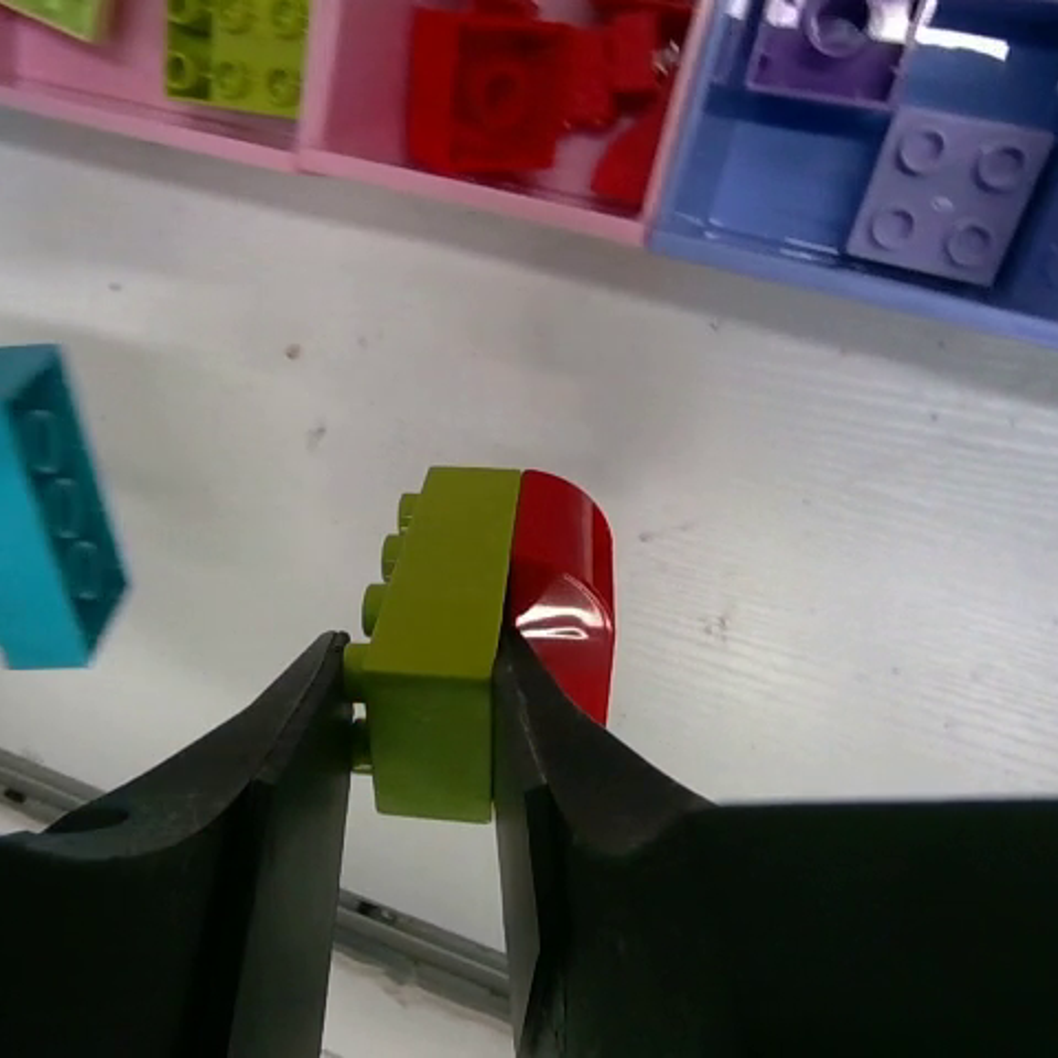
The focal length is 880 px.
The green brick at (x=422, y=673) lies, in relation to the blue container at (x=1026, y=98), on the left side of it in the image.
The depth of the green brick at (x=422, y=673) relative to the blue container at (x=1026, y=98), from the camera's perspective: closer.
For the green brick at (x=422, y=673) versus the blue container at (x=1026, y=98) in the camera frame, the vertical direction is down.
